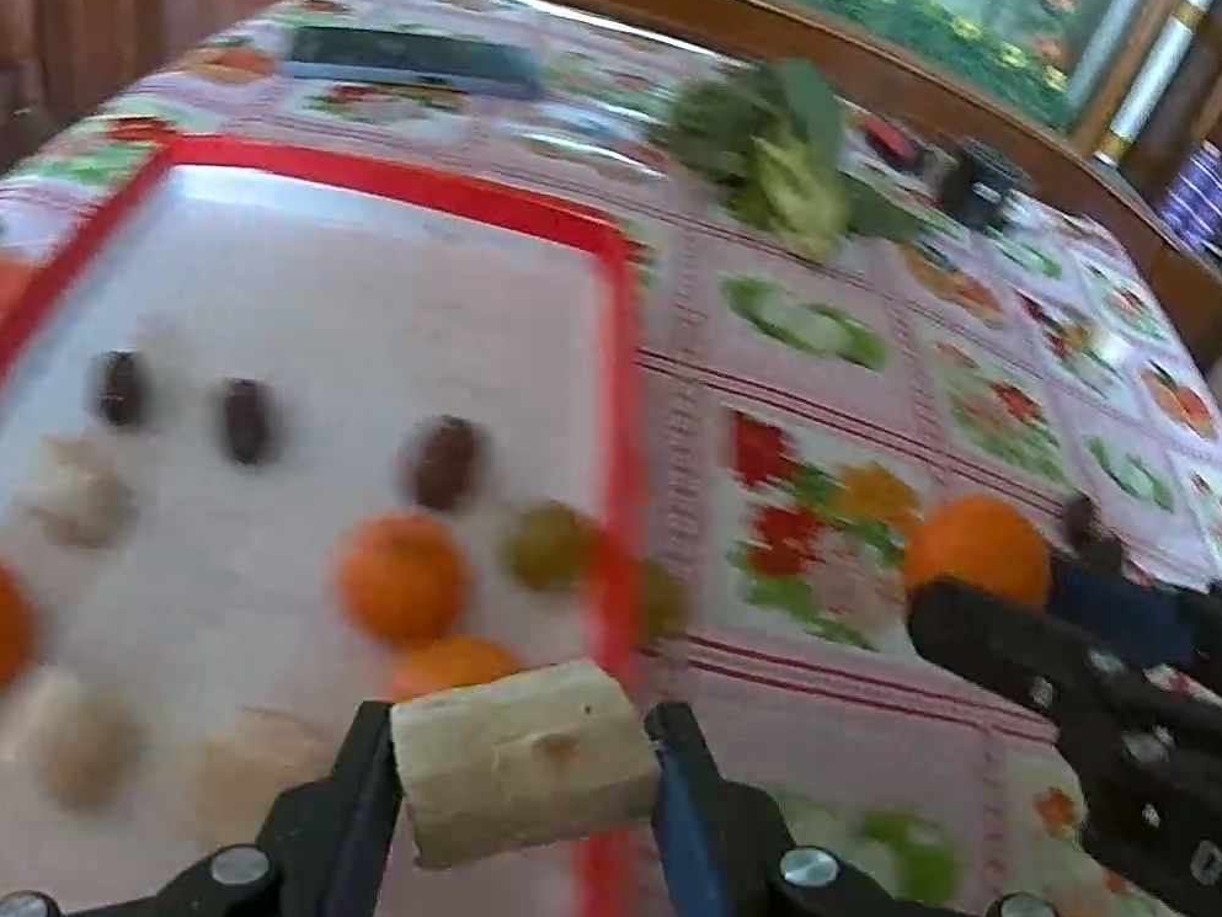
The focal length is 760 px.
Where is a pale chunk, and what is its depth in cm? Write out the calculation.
Location: (547, 753)
Endpoints: (402, 789), (644, 732)
Size in the image = √((644 − 402)² + (789 − 732)²) = 249 px
Real size ≈ 3.5 cm
Distance from the camera = focal length × real size / size in the image = 760 × 3.5 / 249 = 10.7 cm
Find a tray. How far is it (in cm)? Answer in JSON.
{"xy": [390, 298], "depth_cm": 27.2}
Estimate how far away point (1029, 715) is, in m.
0.226
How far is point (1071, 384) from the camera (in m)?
0.383
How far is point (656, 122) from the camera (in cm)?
44.0
